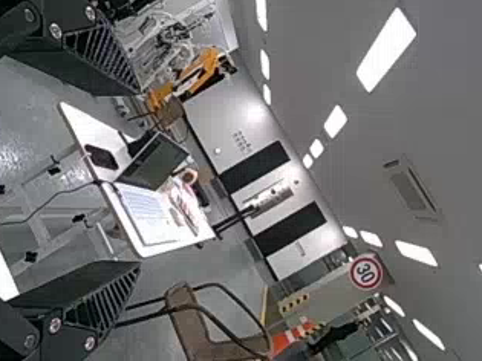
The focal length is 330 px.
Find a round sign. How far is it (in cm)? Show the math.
Pixel: (366, 273)
Endpoints: (349, 270), (383, 270)
Span in the image = 383 - 349 = 34 px
Physical span ~ 46.9 cm
Depth = focal length * physical span / span in the image = 330 * 46.9 / 34 = 455.2 cm
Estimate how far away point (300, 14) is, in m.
4.495
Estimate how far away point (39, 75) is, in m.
2.759
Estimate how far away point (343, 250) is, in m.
9.978
